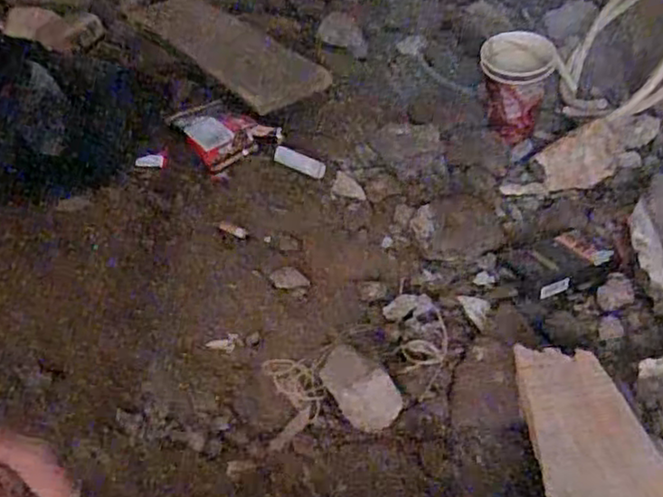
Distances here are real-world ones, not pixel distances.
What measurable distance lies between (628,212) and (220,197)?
0.380 metres

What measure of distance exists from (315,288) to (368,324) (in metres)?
0.061

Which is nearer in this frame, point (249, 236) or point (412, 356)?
point (412, 356)

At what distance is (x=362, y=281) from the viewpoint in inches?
22.85

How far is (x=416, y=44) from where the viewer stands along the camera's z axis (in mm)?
918

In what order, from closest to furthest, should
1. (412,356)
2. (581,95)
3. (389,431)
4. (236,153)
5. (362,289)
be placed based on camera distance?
(389,431) → (412,356) → (362,289) → (236,153) → (581,95)

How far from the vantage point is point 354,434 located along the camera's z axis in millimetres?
454

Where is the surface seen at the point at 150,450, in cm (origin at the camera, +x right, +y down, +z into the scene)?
(-11.4, 12.7, 44.4)

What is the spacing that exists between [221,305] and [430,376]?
0.575 feet

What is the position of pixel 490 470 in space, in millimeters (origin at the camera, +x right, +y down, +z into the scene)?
(98, 137, 425)

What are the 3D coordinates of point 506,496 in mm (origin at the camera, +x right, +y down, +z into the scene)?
(103, 146, 405)

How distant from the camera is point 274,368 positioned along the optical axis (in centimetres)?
50.2

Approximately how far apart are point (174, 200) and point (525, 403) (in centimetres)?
36.3

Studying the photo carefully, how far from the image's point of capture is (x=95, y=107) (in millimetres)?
673

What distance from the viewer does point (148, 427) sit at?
45.6 centimetres

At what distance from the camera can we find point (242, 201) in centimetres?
65.8

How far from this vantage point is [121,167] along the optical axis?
0.679 metres

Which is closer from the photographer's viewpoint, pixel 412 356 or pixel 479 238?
pixel 412 356

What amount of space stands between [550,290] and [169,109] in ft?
1.406

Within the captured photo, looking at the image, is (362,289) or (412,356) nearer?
(412,356)

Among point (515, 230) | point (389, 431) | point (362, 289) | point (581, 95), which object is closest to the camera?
point (389, 431)

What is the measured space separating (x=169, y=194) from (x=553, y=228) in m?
0.358

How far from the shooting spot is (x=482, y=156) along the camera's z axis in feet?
2.392
